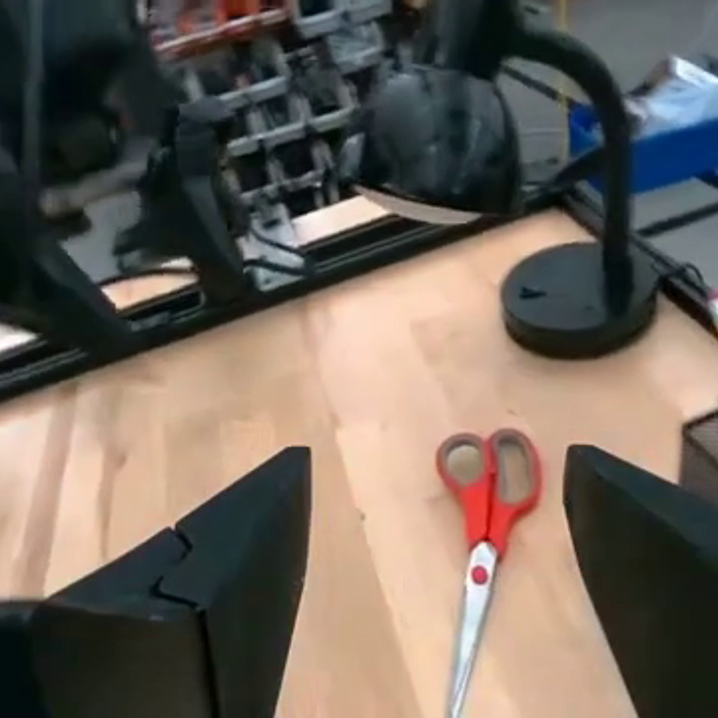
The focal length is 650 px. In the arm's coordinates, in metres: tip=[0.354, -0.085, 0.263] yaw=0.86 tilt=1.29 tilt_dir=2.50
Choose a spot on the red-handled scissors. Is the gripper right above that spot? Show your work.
Red-handled scissors: pixel (487, 467)
Where the gripper would land: below the image
Offset right in the image ≈ 0.005 m
Offset up in the image ≈ 0.226 m
Image right, in the arm's axes = (cos(yaw), sin(yaw)) = (cos(0.86), sin(0.86)) = (0.652, 0.758)
Image up, in the arm's axes = (-sin(yaw), cos(yaw)) = (-0.758, 0.652)
Move = offset right * image right + offset up * image up = 0.005 * (0.652, 0.758) + 0.226 * (-0.758, 0.652) = (-0.168, 0.151) m
New position = tip + move = (0.354, -0.085) + (-0.168, 0.151) = (0.186, 0.066) m
Distance to move = sqrt((-0.168)^2 + 0.151^2) = 0.226 m
Lined up (within 0.02 m)? 0.226 >= 0.02, so no
